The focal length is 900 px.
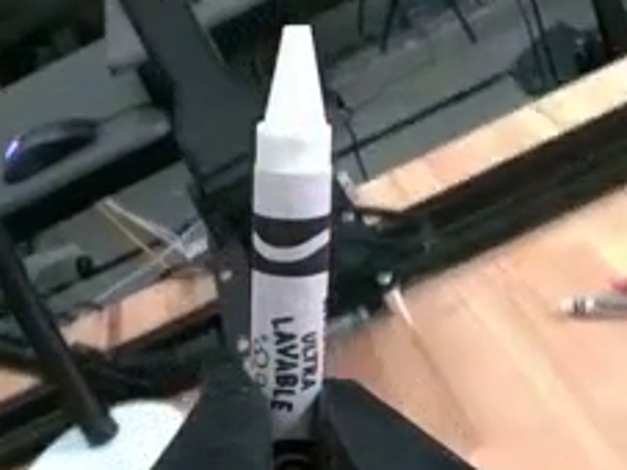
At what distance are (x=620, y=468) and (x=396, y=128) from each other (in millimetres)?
2633

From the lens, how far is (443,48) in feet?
11.47

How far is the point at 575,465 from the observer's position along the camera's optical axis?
0.45m

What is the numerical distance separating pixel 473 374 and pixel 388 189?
27.0 centimetres

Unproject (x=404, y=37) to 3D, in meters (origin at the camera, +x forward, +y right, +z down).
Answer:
(3.613, 0.350, -0.779)

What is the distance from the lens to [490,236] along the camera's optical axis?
637mm

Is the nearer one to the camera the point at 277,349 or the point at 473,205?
the point at 277,349

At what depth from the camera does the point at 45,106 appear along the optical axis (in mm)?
1224

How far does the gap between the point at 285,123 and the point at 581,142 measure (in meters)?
0.62

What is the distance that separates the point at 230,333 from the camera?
0.63m

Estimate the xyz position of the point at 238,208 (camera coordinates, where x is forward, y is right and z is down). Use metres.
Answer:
(0.578, -0.049, -0.017)

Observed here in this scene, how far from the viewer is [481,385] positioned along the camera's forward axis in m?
0.52

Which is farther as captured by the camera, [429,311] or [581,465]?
[429,311]

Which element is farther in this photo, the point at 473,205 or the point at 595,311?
the point at 473,205

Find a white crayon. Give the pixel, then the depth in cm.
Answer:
(280,230), 9.5 cm

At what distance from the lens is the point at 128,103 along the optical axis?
3.554 feet

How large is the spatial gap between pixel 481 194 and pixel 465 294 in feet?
0.35

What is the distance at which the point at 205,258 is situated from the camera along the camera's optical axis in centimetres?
77.7
